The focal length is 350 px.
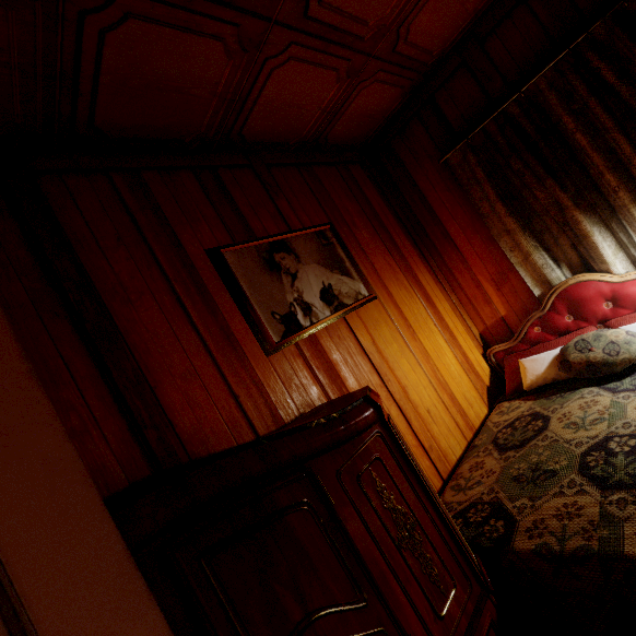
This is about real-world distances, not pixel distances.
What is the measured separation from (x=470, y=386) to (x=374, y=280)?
112cm

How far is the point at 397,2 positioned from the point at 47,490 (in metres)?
2.54

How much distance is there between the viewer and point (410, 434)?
6.96ft

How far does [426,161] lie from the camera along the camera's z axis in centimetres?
300

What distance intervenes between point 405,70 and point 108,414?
282 centimetres

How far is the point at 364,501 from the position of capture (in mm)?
1127

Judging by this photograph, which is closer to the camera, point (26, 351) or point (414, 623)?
point (414, 623)

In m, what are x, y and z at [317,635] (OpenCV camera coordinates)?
(0.00, 0.80, 0.87)

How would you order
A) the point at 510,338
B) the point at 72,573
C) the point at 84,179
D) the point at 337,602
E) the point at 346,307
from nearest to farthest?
the point at 72,573 → the point at 337,602 → the point at 84,179 → the point at 346,307 → the point at 510,338

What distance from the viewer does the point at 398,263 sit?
286cm

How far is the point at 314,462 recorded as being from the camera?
108 centimetres

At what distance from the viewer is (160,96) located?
5.30 ft

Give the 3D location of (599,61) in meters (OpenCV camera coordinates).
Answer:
(1.63, -1.48, 2.11)

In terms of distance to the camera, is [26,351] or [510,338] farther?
[510,338]

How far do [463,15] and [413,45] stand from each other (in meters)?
0.38

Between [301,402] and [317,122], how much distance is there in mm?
1950

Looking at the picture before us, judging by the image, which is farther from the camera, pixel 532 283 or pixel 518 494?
pixel 532 283

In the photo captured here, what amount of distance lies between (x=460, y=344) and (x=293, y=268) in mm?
1619

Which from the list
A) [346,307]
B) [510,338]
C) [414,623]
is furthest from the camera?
[510,338]

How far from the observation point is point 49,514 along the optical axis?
55 cm

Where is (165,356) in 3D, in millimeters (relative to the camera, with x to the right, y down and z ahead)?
(-648, 166, 1458)

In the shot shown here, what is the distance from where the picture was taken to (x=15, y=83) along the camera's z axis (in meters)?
1.24

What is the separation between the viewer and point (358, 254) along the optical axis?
2.59 metres
